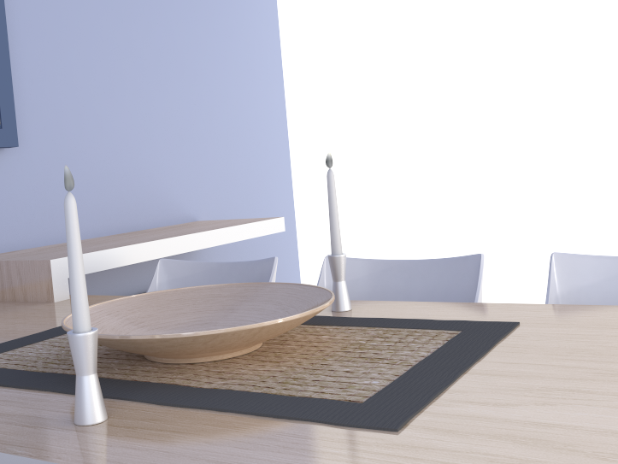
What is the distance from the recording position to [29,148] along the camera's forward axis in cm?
262

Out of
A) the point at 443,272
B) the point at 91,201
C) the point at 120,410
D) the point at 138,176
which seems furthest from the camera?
the point at 138,176

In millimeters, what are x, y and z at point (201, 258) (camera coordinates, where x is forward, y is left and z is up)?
(3471, 496, -122)

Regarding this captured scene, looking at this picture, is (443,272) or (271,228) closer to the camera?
(443,272)

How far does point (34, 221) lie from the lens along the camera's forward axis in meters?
2.63

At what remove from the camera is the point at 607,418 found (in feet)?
2.96

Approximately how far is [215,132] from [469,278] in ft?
6.52

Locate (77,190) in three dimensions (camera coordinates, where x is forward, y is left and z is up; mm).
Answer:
(2810, 875, 154)

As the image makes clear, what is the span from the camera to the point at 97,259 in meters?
2.27

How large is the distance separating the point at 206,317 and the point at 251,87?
2.53 metres

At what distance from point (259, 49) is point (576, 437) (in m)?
3.37

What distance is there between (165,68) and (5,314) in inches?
64.0

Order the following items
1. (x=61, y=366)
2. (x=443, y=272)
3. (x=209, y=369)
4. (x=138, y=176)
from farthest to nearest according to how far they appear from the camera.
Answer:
(x=138, y=176), (x=443, y=272), (x=61, y=366), (x=209, y=369)

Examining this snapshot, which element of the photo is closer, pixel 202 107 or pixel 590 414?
pixel 590 414

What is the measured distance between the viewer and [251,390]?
43.4 inches

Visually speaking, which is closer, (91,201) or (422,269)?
(422,269)

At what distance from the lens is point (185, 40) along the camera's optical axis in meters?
3.41

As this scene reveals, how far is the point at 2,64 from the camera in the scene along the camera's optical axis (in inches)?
96.0

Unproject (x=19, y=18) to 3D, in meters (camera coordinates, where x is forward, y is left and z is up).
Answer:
(2.59, 1.02, 0.75)

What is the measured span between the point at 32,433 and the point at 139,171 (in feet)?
7.30

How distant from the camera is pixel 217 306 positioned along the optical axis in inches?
61.5

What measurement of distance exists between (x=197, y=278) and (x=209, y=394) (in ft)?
4.19

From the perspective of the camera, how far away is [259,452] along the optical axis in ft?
2.84
